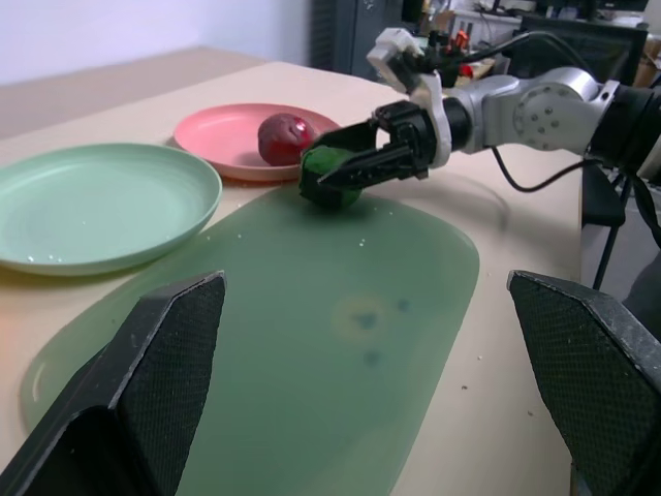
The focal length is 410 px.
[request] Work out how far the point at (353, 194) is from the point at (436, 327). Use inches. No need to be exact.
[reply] 6 inches
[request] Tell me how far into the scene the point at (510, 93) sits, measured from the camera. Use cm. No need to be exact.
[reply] 34 centimeters
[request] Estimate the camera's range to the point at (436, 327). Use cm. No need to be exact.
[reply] 27 centimeters
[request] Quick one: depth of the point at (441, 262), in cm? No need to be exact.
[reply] 33 centimeters
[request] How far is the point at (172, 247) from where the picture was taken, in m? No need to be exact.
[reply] 0.30 meters
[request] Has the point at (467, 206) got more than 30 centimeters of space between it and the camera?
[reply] yes
